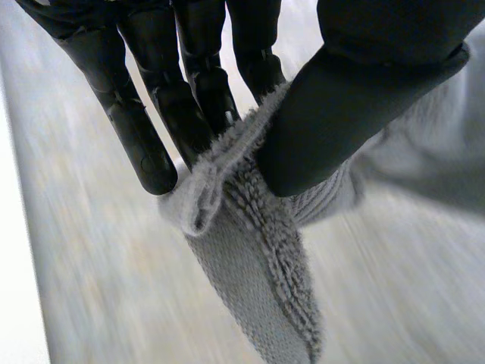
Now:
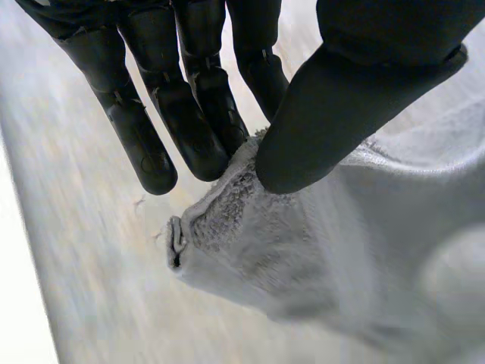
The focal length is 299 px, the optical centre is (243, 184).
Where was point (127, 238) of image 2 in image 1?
[130, 261]
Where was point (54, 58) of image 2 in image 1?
[70, 85]
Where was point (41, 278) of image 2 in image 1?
[42, 300]
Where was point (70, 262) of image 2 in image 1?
[72, 284]
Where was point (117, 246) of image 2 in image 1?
[120, 270]
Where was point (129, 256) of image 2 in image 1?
[131, 280]
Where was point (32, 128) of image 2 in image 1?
[44, 151]
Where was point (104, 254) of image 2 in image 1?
[107, 277]
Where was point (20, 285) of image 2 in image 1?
[21, 306]
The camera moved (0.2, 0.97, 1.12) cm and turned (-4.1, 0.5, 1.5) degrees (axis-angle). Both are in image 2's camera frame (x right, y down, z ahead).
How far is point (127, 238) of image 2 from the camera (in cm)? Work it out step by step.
Same point in image 1: (130, 261)
Lens distortion: small
Without the rotation = (130, 261) rotated by (4.1, -0.5, -1.5) degrees = (131, 242)
Shift in x = 131 - 127 = 4 px, too small to triangulate
Depth ≈ 51.5 cm
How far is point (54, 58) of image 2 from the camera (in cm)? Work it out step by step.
Same point in image 1: (70, 85)
Lens distortion: small
Without the rotation = (70, 85) rotated by (4.1, -0.5, -1.5) degrees = (59, 65)
Shift in y = 65 - 58 = 7 px, too small to triangulate
Depth ≈ 57.1 cm
